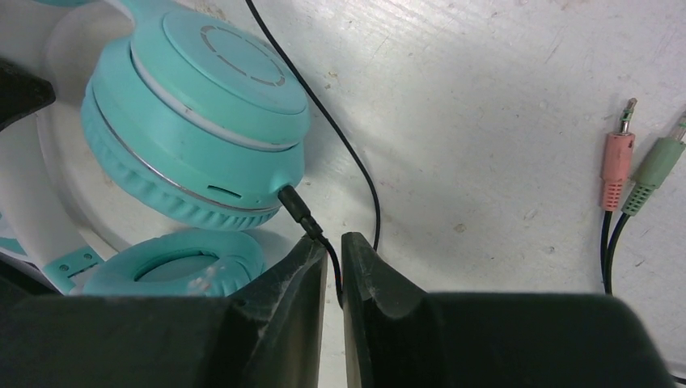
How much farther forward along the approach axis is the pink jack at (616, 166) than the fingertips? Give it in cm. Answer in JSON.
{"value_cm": 1.9}
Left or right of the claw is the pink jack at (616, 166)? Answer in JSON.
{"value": "right"}
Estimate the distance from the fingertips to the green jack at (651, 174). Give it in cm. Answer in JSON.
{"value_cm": 13.3}
